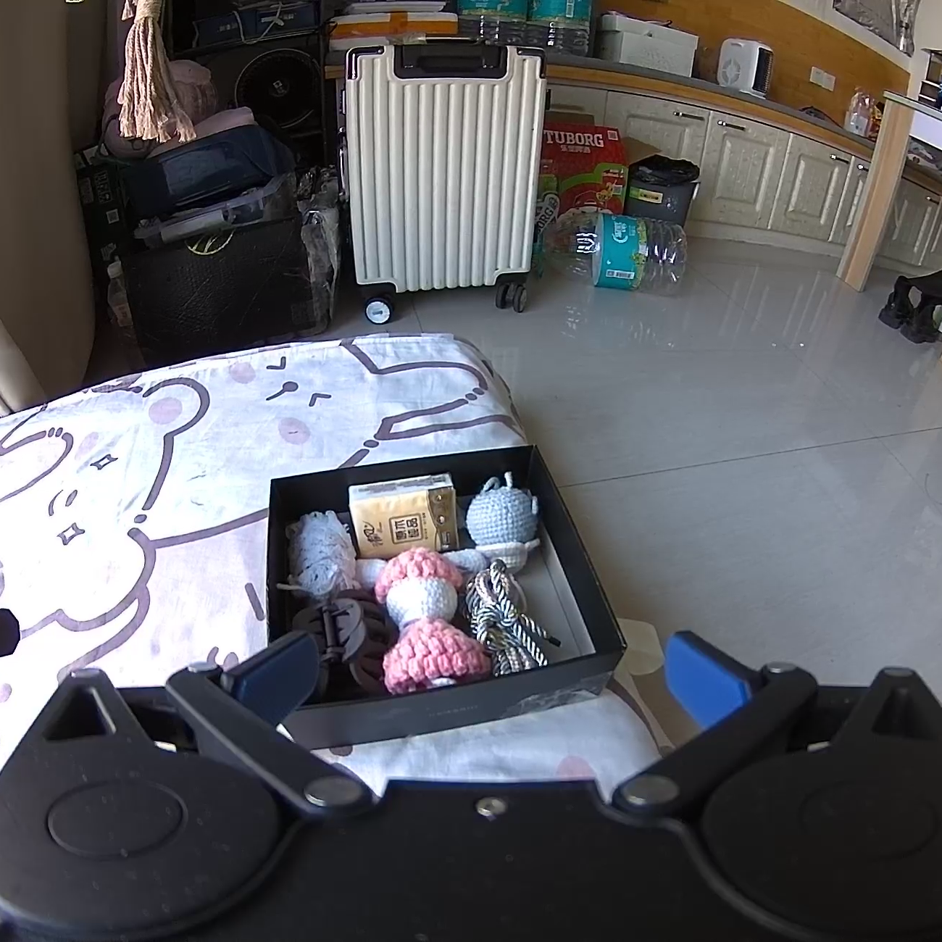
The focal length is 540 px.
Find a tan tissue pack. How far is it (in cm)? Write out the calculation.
Pixel: (414, 511)
Endpoints: (352, 523), (455, 511)
Size in pixels = √((455 - 352)² + (523 - 511)²) = 104 px
True size ≈ 7.4 cm
Depth = focal length × true size / size in pixels = 540 × 7.4 / 104 = 38.4 cm
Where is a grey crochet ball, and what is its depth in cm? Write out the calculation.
Pixel: (503, 514)
Endpoints: (466, 511), (537, 507)
Size in pixels = √((537 - 466)² + (511 - 507)²) = 71 px
True size ≈ 5.0 cm
Depth = focal length × true size / size in pixels = 540 × 5.0 / 71 = 38.0 cm
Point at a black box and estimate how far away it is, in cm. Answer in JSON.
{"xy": [559, 580], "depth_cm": 38.9}
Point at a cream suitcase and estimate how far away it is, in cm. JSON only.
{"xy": [438, 122], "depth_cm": 75.0}
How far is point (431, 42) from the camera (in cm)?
66.5
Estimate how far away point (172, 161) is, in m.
0.706
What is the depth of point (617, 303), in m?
1.109
